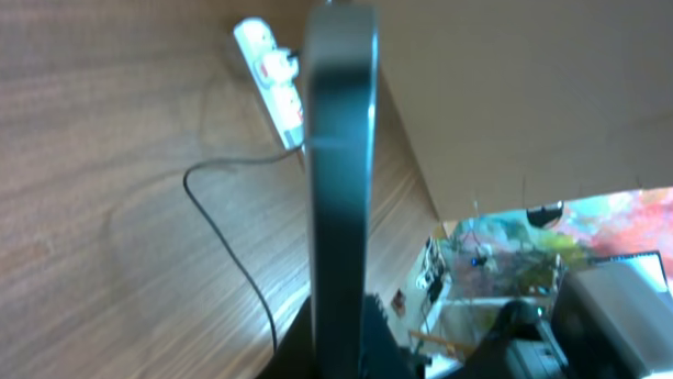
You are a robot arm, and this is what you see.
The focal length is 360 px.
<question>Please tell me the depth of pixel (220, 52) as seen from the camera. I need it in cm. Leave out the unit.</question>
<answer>52.3</answer>
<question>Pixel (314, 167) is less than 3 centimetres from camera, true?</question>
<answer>Nope</answer>
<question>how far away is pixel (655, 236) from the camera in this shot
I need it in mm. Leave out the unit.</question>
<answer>1931</answer>
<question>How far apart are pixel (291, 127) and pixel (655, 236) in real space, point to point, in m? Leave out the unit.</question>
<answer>2.321</answer>
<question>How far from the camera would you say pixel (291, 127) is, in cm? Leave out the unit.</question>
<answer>57.3</answer>
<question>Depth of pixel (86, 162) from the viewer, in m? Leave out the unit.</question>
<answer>0.368</answer>
